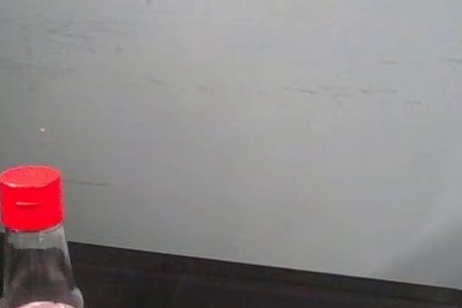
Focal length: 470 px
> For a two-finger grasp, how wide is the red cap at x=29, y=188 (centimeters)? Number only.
2.8
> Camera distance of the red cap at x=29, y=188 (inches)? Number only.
8.2
